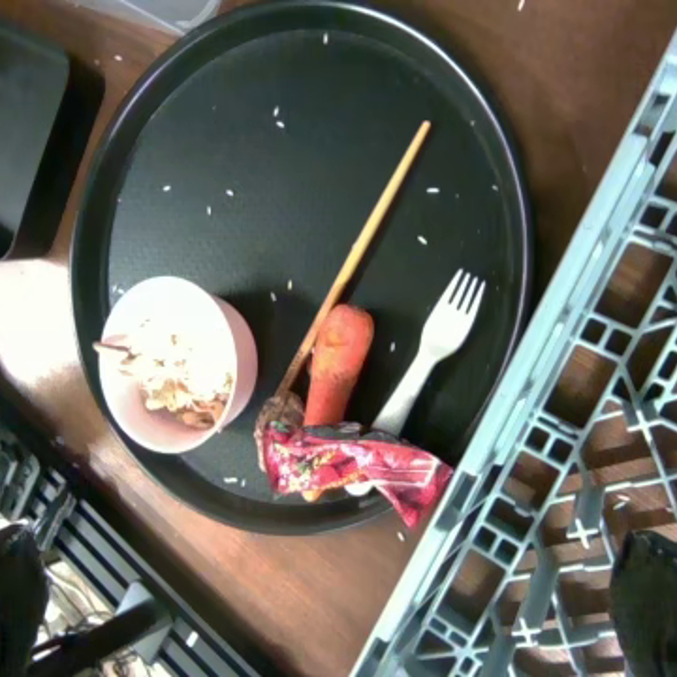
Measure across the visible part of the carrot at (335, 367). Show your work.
True span: about 2.9 cm
Opposite edges: (313, 360), (358, 375)
Span in the image = sqrt((358 - 313)^2 + (375 - 360)^2) = 47 px
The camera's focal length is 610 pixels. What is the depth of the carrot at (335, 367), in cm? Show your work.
Depth = focal length * true span / span in the image = 610 * 2.9 / 47 = 37.6 cm
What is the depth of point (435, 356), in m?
0.373
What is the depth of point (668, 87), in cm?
24.5
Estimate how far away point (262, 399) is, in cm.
43.8
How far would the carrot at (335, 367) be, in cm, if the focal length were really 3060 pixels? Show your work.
Depth = focal length * true span / span in the image = 3060 * 2.9 / 47 = 188.8 cm
